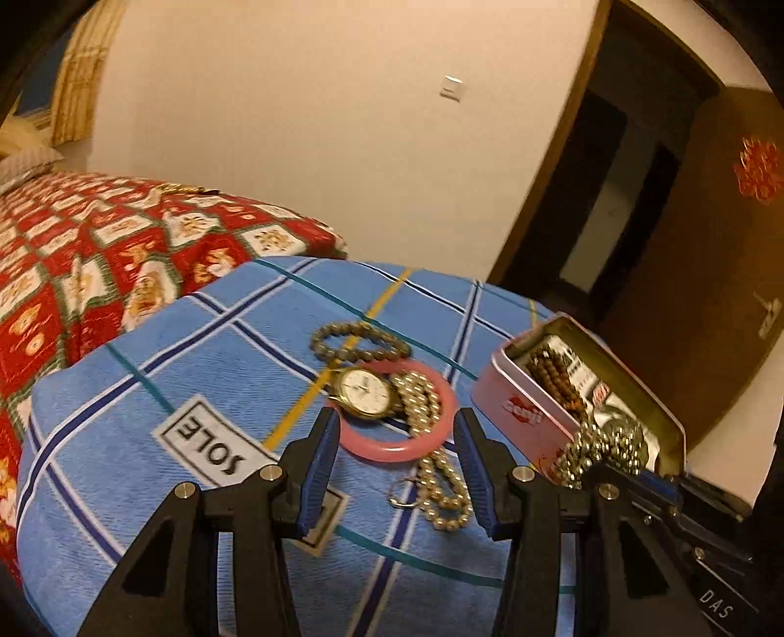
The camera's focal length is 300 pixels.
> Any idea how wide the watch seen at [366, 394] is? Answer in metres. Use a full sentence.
The breadth of the watch seen at [366, 394] is about 0.039 m.
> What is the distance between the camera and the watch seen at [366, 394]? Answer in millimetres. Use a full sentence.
From the viewpoint of this photo, the watch seen at [366, 394] is 171 mm away.
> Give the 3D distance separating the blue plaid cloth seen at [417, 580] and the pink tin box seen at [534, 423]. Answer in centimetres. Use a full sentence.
The 3D distance between the blue plaid cloth seen at [417, 580] and the pink tin box seen at [534, 423] comes to 12.2 cm.
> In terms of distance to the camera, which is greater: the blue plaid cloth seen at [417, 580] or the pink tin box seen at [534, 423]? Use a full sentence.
When the blue plaid cloth seen at [417, 580] and the pink tin box seen at [534, 423] are compared by camera distance, the farther is the pink tin box.
